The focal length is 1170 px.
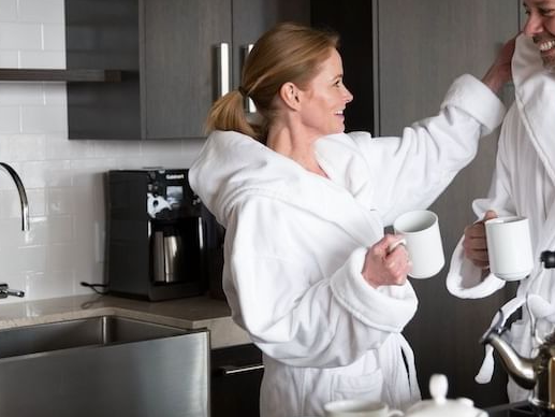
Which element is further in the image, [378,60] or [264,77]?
[378,60]

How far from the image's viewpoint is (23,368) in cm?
293

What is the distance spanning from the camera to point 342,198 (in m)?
2.41

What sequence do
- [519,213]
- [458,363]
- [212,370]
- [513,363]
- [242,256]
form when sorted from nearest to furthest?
[513,363], [242,256], [519,213], [212,370], [458,363]

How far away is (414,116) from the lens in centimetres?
384

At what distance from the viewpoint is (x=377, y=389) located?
246 cm

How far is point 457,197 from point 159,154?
1028 mm

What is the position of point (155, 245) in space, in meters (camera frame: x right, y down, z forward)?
(-0.38, 0.11, 3.61)

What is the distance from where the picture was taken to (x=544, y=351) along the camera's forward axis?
5.77ft

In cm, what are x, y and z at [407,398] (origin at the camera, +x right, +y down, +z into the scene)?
(28, 41, 254)

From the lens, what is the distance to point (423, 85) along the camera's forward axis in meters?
3.86

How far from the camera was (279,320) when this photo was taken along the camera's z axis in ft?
7.24

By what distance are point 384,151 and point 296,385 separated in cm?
64

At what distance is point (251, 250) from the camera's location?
226cm

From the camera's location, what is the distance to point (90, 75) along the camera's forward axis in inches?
140

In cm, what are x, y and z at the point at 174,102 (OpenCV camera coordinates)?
(-32, -33, 361)

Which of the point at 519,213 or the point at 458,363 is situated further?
the point at 458,363

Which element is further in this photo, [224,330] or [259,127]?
[224,330]

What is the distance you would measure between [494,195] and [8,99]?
1637 mm

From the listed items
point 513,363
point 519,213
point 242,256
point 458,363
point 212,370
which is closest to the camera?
point 513,363

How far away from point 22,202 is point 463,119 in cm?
132

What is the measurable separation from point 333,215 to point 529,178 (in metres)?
0.54

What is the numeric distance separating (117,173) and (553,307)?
169 centimetres
